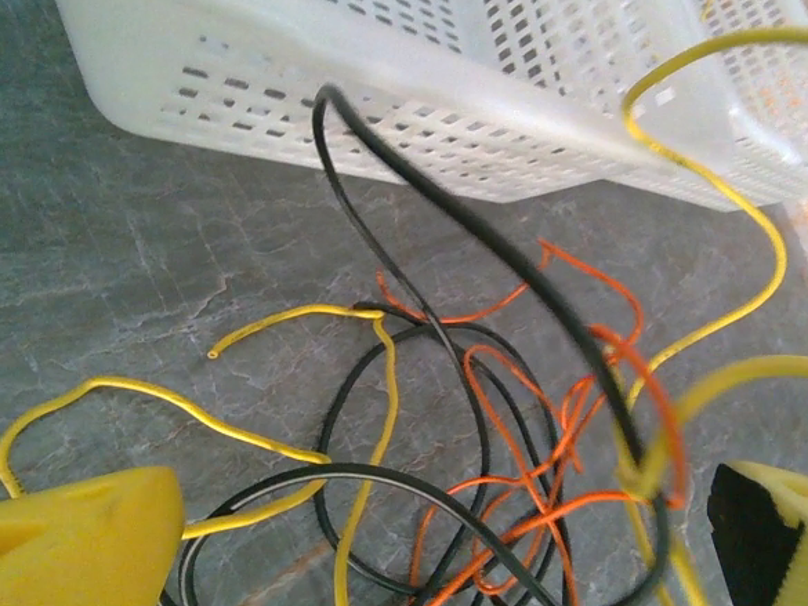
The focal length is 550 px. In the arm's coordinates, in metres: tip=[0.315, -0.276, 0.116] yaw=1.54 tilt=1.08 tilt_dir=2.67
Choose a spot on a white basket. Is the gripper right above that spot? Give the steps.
White basket: at (265, 28)
Going straight down, the gripper lands at: (247, 524)
Error right in the picture ≈ -0.044 m (as if seen from straight overhead; perspective puts the point's pixel right of the landing spot)
Error up in the picture ≈ 0.080 m
Picture right, in the arm's axes = (cos(yaw), sin(yaw)) = (cos(1.54), sin(1.54)) = (0.031, 1.000)
Picture up, in the arm's axes = (-sin(yaw), cos(yaw)) = (-1.000, 0.031)
Move = error right × picture right + error up × picture up = -0.044 × (0.031, 1.000) + 0.080 × (-1.000, 0.031) = (-0.081, -0.042) m
Goal = tip + move = (0.315, -0.276) + (-0.081, -0.042) = (0.234, -0.318) m
Length of the move = √((-0.081)² + (-0.042)²) = 0.091 m
Lined up (within 0.02 m)? 0.091 ≥ 0.02, so no
